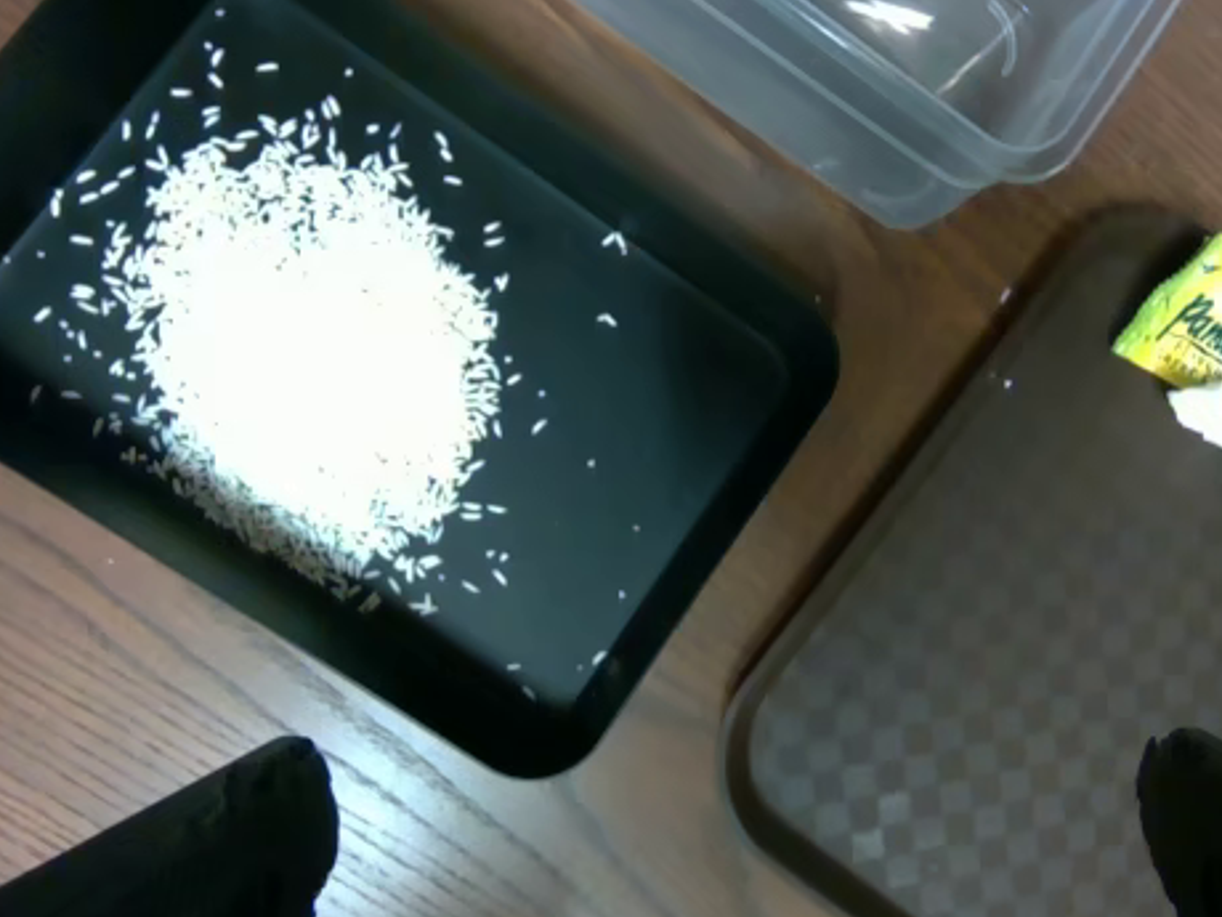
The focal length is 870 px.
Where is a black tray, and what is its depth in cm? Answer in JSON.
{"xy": [676, 397], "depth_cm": 32.5}
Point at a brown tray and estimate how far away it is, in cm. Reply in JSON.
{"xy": [1053, 615], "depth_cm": 34.0}
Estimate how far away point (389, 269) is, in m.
0.311
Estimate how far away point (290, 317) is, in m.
0.305
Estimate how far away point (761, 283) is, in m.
0.327
